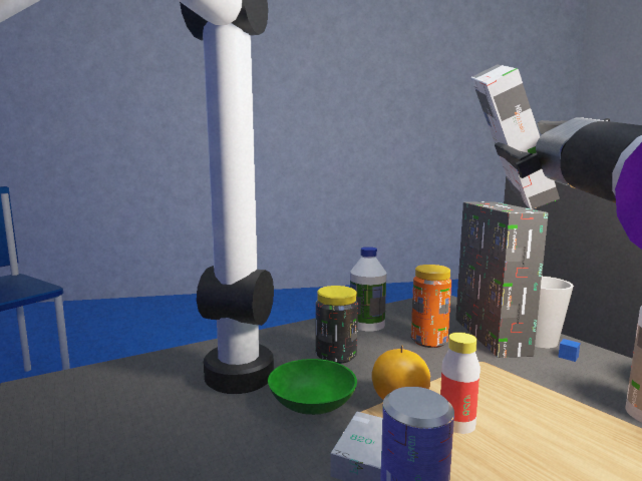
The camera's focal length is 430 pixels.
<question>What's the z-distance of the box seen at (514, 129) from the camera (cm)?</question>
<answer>53.6 cm</answer>
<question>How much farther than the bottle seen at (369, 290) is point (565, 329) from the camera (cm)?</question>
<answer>23.3 cm</answer>
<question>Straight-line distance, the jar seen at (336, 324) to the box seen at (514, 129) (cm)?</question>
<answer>36.1 cm</answer>
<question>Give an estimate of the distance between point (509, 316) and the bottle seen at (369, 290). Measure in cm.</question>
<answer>23.3 cm</answer>
